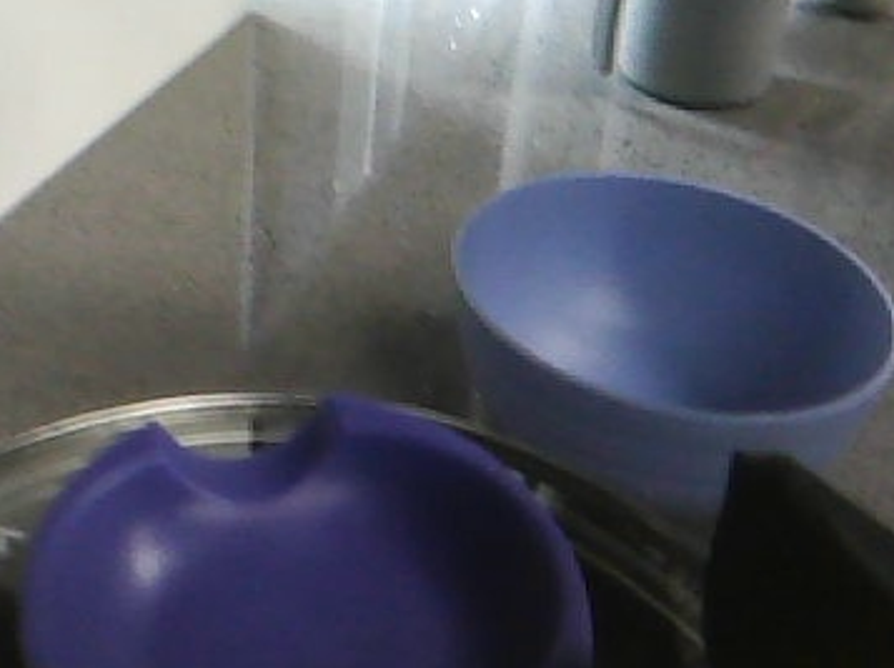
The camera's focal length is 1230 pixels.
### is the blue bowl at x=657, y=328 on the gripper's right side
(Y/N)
Y

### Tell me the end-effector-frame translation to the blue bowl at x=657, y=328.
13.7 cm to the right, 15.0 cm down and 32.9 cm forward

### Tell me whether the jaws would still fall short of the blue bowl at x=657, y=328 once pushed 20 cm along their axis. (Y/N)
Y

